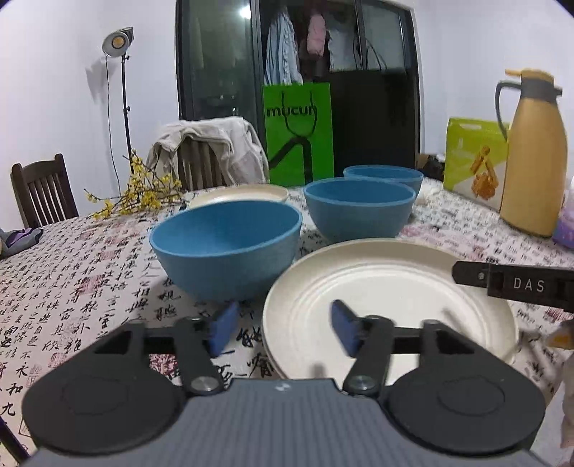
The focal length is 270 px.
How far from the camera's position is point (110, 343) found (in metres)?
0.072

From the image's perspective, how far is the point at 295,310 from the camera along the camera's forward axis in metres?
0.223

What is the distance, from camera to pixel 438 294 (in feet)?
0.759

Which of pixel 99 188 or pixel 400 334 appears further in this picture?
pixel 99 188

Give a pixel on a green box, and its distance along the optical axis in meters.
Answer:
[473, 161], 0.521 meters

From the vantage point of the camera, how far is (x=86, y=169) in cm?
129.0

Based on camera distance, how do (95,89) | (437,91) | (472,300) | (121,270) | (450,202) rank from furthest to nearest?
(437,91), (95,89), (450,202), (121,270), (472,300)

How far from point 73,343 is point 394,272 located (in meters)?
0.342

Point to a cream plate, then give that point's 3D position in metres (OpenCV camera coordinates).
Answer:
(387, 287), at (0.104, 0.049, 0.253)

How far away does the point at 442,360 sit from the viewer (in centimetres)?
6.1

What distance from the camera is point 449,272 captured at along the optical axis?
0.234m

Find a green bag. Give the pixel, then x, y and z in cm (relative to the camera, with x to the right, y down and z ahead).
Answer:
(297,132), at (3.3, -27.5, 65.8)

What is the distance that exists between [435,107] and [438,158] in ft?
2.432

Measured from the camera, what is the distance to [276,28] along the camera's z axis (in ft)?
7.318

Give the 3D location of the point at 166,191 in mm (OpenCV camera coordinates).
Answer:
(-290, -117, 607)

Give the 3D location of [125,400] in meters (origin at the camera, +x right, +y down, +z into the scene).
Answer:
(-0.037, 0.037, 0.046)

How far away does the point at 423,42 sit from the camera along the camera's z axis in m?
2.064

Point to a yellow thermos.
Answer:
[534, 158]

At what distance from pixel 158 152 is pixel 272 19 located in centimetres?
226.5

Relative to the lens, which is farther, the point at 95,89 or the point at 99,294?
the point at 95,89

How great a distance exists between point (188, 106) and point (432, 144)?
2.529 m
